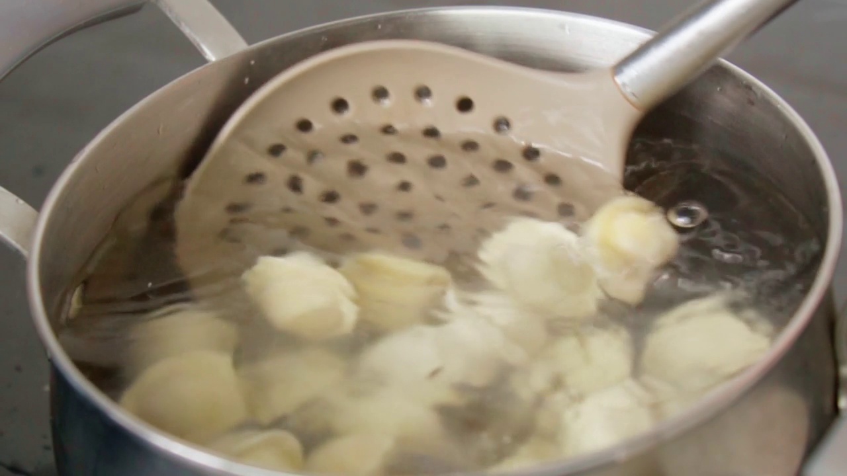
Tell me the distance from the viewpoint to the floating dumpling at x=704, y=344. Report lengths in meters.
roughly 0.329 meters
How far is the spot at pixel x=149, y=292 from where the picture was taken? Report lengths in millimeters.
roughly 369 millimeters
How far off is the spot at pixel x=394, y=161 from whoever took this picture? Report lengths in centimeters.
roughly 40.5 centimeters
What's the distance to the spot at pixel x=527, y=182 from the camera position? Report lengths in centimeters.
roughly 39.7 centimeters
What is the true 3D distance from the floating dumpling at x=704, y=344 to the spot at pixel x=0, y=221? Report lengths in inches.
roughly 7.3 inches
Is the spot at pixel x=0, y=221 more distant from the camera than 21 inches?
no
